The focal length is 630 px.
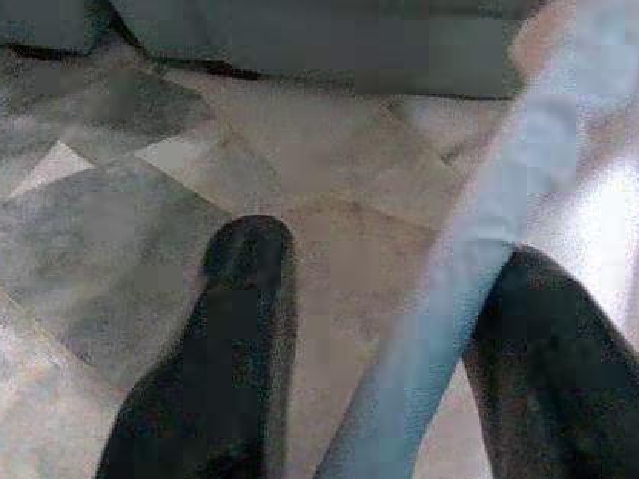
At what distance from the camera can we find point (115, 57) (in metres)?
1.19

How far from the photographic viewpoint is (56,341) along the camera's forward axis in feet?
2.82

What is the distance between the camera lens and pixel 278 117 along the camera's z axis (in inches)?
41.71

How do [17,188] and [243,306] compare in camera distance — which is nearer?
[243,306]

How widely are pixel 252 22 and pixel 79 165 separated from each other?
37.3cm

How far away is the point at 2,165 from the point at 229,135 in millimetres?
387

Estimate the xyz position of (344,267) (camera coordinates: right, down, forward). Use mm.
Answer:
(36, 40, 881)

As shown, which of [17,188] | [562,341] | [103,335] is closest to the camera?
[562,341]

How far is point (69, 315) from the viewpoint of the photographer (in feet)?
2.89

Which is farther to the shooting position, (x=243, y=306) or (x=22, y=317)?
(x=22, y=317)

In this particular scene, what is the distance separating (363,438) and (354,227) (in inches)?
33.25

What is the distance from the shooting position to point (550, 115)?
0.301ft

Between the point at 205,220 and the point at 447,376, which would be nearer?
the point at 447,376

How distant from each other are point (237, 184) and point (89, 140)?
290 mm

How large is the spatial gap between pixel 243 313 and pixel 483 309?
0.03 meters

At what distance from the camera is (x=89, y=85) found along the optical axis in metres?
1.15

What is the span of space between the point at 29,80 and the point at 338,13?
635 mm

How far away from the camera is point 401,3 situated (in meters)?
0.86

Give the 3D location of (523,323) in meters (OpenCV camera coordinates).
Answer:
(0.024, 0.010, 0.071)

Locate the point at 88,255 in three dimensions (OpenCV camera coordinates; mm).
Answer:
(-344, 23, 933)

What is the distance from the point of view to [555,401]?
0.206 ft

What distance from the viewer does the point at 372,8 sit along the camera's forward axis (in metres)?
0.88

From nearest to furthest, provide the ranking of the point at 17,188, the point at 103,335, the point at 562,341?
the point at 562,341 < the point at 103,335 < the point at 17,188
